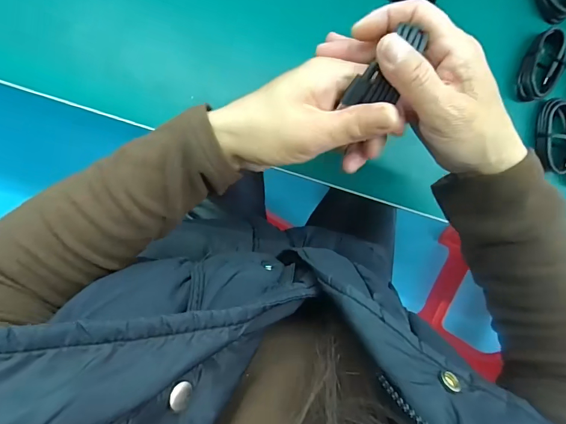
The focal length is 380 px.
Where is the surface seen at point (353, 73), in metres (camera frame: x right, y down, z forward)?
(0.044, -0.087, 0.229)

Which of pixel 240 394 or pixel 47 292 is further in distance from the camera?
pixel 47 292

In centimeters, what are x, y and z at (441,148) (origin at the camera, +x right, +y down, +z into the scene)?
(9.8, -4.0, 22.5)

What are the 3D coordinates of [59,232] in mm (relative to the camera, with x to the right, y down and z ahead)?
(-147, 13, 256)

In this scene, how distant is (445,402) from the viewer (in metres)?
0.173

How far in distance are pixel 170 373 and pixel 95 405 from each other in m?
0.022

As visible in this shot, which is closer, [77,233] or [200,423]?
[200,423]

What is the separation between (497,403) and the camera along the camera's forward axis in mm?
179

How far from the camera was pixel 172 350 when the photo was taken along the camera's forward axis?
0.128 m

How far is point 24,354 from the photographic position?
0.105m

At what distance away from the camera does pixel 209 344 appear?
13.8cm

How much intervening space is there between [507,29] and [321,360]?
1.330 ft

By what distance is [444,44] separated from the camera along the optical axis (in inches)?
8.58

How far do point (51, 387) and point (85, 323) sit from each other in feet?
0.056

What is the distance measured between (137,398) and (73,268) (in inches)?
7.07

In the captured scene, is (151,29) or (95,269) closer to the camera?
(95,269)

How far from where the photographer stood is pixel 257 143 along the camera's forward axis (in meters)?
0.234

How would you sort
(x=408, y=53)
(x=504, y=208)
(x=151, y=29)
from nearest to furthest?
(x=408, y=53) → (x=504, y=208) → (x=151, y=29)

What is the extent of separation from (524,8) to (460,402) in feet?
1.343

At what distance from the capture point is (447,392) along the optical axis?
0.578ft

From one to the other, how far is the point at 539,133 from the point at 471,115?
0.228 metres

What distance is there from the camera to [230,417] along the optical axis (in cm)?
17.6

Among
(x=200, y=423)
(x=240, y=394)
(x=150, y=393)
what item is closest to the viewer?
(x=150, y=393)
